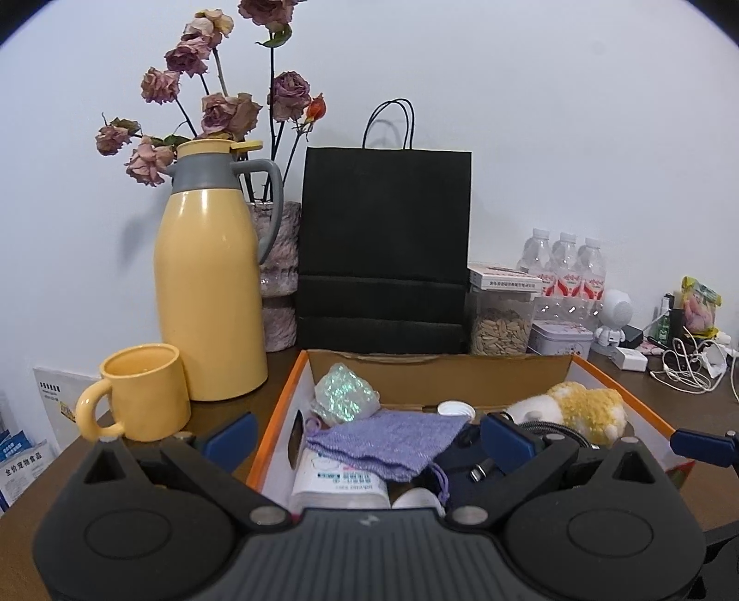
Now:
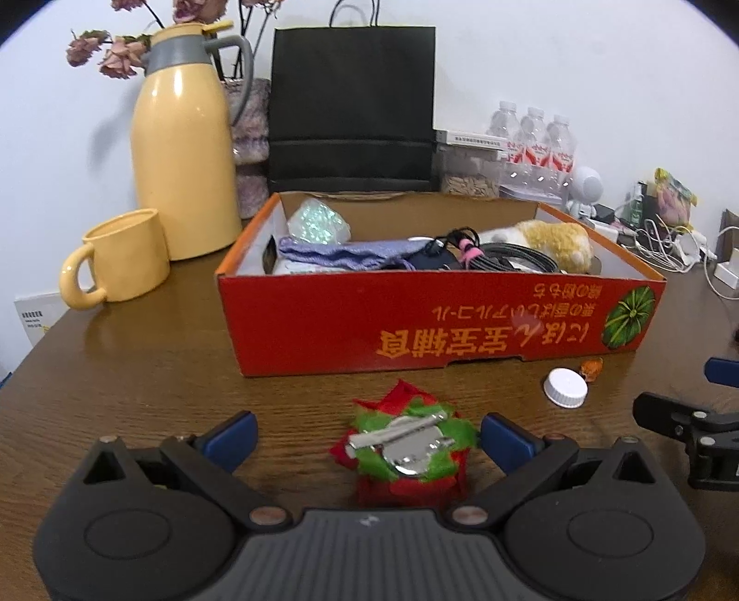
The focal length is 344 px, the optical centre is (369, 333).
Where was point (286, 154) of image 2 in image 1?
[315, 290]
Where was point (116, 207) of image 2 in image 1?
[141, 308]
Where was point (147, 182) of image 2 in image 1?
[169, 315]
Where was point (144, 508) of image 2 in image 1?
on the gripper
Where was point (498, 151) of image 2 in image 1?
[531, 293]
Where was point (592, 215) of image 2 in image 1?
[621, 340]
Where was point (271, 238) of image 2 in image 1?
[299, 413]
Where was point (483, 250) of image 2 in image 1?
hidden
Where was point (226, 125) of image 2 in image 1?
[252, 259]
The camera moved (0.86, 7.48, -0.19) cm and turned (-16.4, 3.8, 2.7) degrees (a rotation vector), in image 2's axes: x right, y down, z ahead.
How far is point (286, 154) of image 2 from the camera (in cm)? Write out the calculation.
In image 1: (315, 290)
Lens distortion: too large to triangulate
Depth ≈ 46.9 cm
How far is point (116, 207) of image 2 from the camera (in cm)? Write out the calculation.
In image 1: (141, 308)
Lens distortion: too large to triangulate
Depth ≈ 56.6 cm
